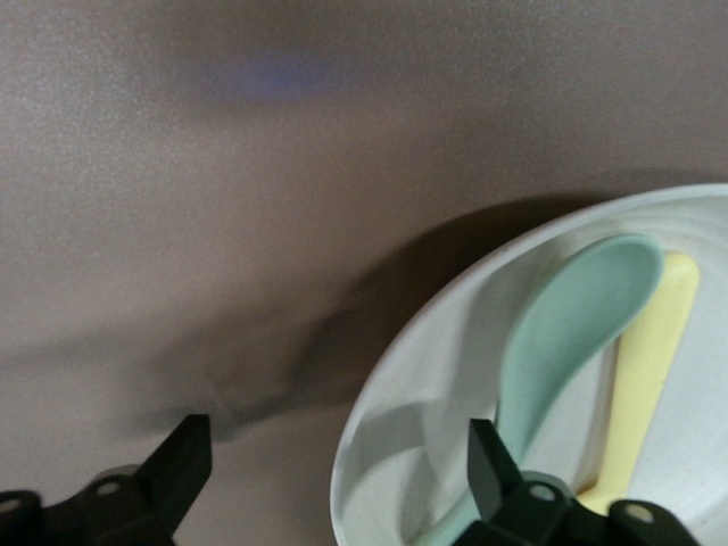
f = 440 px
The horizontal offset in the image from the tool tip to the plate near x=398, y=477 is two centimetres right.
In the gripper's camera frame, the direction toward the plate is down.
